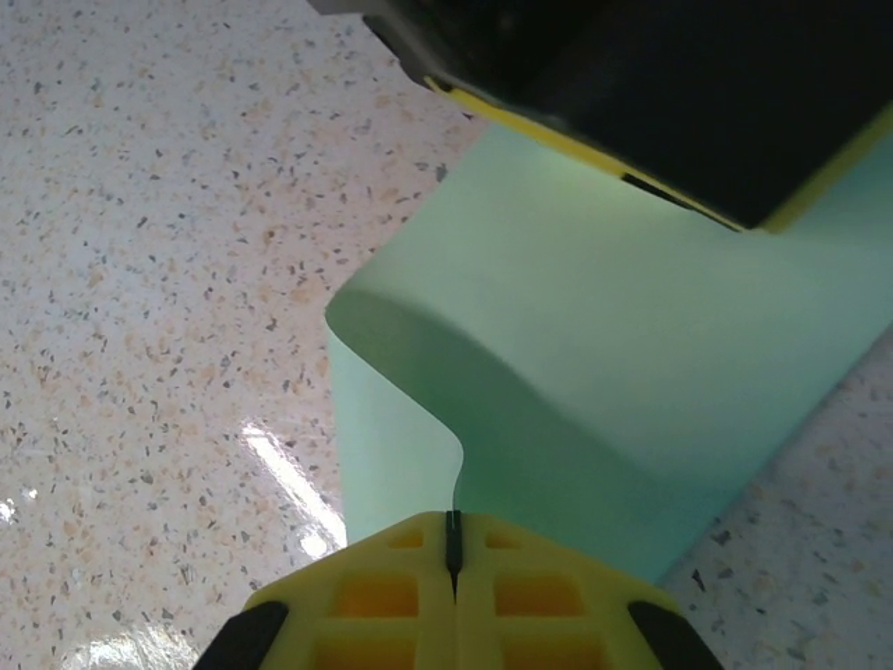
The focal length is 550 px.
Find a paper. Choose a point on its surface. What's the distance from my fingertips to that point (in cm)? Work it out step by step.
Where the fingertips would meet: at (456, 543), depth ≈ 9.3 cm
Paper: at (560, 334), depth ≈ 12.6 cm
Ahead = object depth - fingertip depth = 12.6 - 9.3 = 3.3 cm
Right of the fingertips ≈ 2.4 cm
Down from the fingertips ≈ -3.6 cm
Total distance = sqrt(ahead^2 + right^2 + down^2) = sqrt(3.3^2 + 2.4^2 + (-3.6)^2) = 5.4 cm
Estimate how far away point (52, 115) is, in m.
0.185
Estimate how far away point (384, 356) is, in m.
0.138
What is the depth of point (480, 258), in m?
0.133
